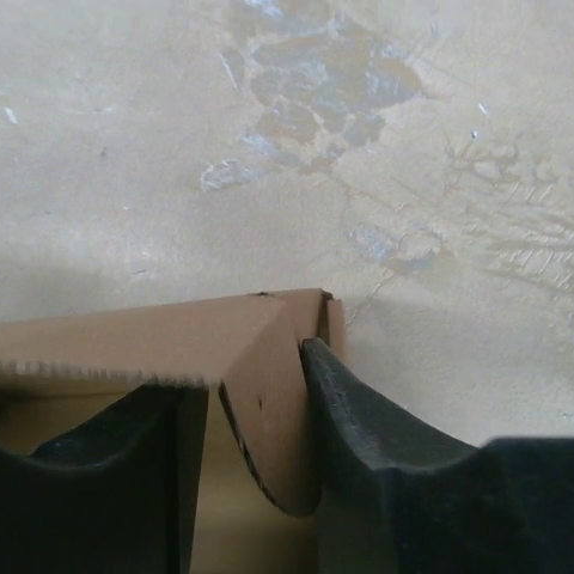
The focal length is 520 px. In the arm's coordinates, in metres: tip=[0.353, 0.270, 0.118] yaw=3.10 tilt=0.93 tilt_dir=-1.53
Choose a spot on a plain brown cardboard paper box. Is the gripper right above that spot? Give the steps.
Plain brown cardboard paper box: at (8, 382)
Where the gripper would land: (280, 333)
Gap right in the image ~ -0.136 m
Gap up in the image ~ -0.024 m
Image right, in the arm's axes = (cos(yaw), sin(yaw)) = (cos(3.10), sin(3.10)) = (-0.999, 0.042)
Image up, in the arm's axes = (-sin(yaw), cos(yaw)) = (-0.042, -0.999)
Move = gap right * image right + gap up * image up = -0.136 * (-0.999, 0.042) + (-0.024) * (-0.042, -0.999) = (0.137, 0.018) m
Goal = tip + move = (0.353, 0.270) + (0.137, 0.018) = (0.490, 0.288) m
Length of the move = sqrt(0.137**2 + 0.018**2) = 0.138 m
Lined up (within 0.02 m)? 0.138 >= 0.02, so no
